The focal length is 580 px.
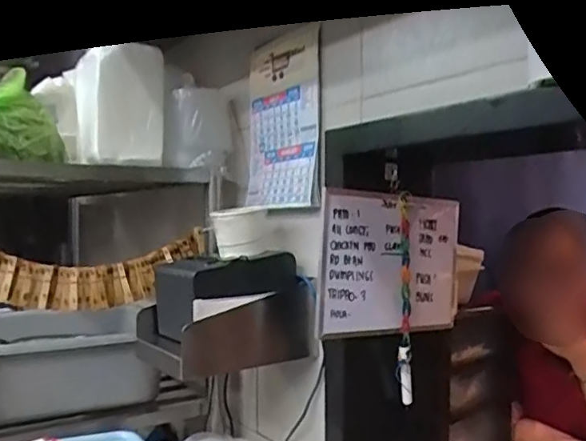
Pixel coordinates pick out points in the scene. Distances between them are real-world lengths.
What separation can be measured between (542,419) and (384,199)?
0.640m

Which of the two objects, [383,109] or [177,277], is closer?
[383,109]

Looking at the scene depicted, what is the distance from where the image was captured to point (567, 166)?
5.373 ft

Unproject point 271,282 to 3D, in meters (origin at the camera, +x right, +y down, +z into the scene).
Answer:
(-0.034, 0.098, 0.927)

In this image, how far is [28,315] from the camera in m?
1.165

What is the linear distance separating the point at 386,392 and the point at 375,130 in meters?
0.438

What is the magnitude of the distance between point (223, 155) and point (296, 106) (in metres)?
0.206

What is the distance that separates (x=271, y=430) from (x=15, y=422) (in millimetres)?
470

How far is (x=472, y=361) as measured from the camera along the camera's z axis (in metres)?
1.123

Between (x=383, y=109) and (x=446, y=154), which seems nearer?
(x=383, y=109)

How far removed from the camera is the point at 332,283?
34.52 inches

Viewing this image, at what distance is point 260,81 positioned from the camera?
110.3cm

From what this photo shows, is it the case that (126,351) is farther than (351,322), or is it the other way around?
(126,351)

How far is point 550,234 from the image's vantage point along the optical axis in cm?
112.2

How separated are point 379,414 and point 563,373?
1.569ft

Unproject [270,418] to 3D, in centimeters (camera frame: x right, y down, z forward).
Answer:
(-4.5, 39.8, 117.0)

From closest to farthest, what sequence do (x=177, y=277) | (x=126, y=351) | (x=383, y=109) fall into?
(x=383, y=109) < (x=177, y=277) < (x=126, y=351)

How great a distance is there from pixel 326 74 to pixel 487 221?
29.19 inches

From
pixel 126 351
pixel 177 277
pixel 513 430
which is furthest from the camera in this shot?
pixel 513 430

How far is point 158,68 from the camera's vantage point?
112.7 cm

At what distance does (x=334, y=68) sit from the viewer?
923 mm

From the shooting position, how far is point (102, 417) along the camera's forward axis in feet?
3.435

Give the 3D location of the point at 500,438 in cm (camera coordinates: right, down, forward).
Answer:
(42.9, 45.1, 120.9)
